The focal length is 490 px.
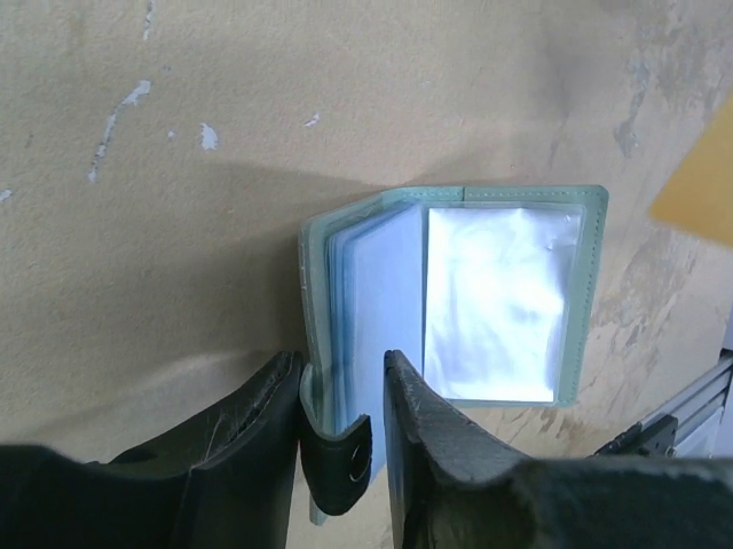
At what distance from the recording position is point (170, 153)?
139mm

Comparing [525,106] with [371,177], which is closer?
[371,177]

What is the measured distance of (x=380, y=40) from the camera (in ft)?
0.576

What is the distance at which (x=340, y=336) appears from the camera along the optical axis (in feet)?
0.473

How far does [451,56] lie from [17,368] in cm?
18.3

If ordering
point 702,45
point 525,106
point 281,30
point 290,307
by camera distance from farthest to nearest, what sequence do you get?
point 702,45
point 525,106
point 290,307
point 281,30

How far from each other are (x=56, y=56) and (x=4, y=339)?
0.233 ft

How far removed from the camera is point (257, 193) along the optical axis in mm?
158

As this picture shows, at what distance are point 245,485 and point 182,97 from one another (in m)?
0.108

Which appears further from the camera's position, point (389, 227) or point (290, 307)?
point (290, 307)

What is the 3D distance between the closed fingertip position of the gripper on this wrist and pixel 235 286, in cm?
4.4

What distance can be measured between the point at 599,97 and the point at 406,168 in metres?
0.154

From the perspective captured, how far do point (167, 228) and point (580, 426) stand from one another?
33.7 cm

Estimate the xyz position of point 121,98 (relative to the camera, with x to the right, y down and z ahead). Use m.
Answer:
(-0.064, -0.046, 0.128)

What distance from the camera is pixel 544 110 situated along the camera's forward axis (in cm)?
24.7

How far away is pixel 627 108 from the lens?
30.1cm

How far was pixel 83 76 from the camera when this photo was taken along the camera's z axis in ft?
0.399

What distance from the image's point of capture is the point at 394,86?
0.184 m

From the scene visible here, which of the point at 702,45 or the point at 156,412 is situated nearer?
the point at 156,412

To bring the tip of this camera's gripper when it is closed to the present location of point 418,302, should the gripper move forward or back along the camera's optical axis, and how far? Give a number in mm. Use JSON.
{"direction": "forward", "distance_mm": 27}

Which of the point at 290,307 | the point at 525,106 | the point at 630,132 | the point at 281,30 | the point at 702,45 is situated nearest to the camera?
the point at 281,30

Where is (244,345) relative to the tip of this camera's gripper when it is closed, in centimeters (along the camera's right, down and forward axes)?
(-3.4, -0.2, 2.0)

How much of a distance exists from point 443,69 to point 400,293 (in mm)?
97

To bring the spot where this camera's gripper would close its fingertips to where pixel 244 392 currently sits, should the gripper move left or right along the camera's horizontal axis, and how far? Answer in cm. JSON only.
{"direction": "left", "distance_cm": 1.8}

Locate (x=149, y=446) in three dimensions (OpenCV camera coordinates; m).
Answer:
(-0.034, 0.027, 0.077)

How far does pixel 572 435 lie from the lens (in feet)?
1.186

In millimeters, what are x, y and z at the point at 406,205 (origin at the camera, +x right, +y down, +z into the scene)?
(14, -24, 173)
